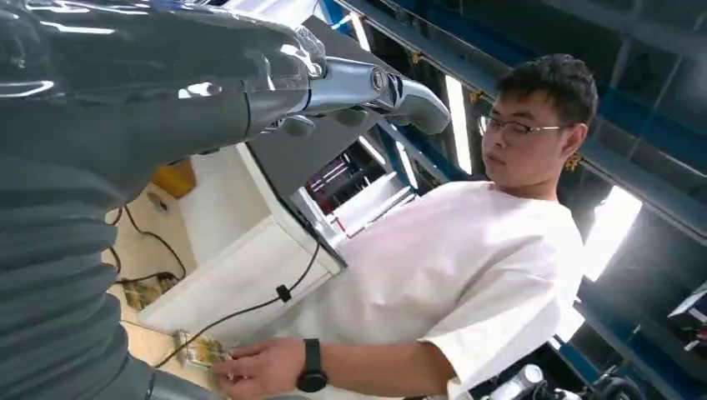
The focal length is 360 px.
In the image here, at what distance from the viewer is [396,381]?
19.83 inches

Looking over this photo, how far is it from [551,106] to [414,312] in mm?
411

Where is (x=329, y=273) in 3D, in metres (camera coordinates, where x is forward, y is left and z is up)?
(0.662, 0.042, -0.130)

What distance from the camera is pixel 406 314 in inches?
24.16

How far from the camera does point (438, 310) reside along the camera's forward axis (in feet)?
1.97

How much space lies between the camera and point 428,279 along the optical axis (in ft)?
2.03

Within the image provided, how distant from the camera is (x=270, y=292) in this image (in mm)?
602

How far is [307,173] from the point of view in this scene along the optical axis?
1.662ft

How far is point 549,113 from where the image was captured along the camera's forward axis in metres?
0.59

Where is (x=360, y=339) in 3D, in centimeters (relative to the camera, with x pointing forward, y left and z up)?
(62.5, -1.4, -23.7)

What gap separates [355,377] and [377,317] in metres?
0.13

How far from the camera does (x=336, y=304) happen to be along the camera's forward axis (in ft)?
2.16

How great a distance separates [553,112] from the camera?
0.59m

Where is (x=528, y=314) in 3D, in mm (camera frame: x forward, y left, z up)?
(520, -254, -162)

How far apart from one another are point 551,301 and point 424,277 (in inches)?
7.62
